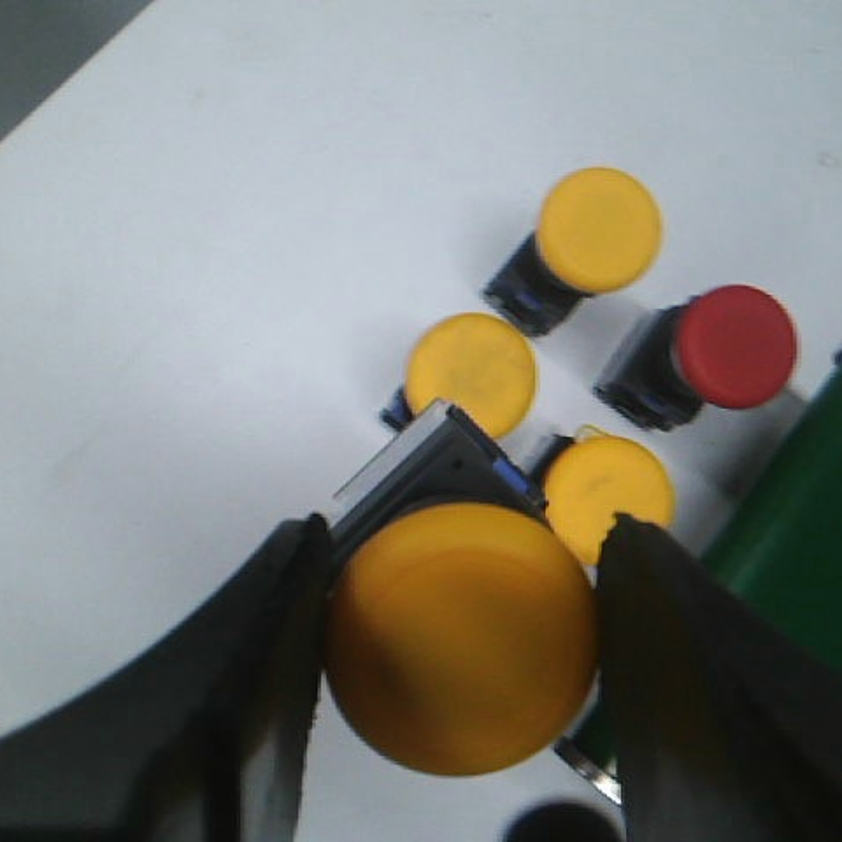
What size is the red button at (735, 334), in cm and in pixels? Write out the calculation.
Real span ≈ 3.7 cm
Opposite edges: (735, 286), (735, 407)
Apparent span = 407 − 286 = 121 px
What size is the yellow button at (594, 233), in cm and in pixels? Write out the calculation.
Real span ≈ 3.8 cm
Opposite edges: (554, 274), (642, 186)
Apparent span = √((642 − 554)² + (274 − 186)²) = 124 px
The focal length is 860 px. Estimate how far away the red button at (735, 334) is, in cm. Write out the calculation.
Distance from the camera = focal length × real span / apparent span = 860 × 3.7 / 121 = 26.3 cm
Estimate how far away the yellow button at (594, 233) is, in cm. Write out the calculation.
Distance from the camera = focal length × real span / apparent span = 860 × 3.8 / 124 = 26.4 cm
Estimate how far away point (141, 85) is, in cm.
31.4
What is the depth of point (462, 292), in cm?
32.5
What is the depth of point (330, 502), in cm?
30.7
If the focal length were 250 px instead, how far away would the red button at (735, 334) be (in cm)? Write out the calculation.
Distance from the camera = focal length × real span / apparent span = 250 × 3.7 / 121 = 7.6 cm
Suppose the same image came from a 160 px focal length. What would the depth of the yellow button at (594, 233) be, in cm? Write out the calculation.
Distance from the camera = focal length × real span / apparent span = 160 × 3.8 / 124 = 4.9 cm
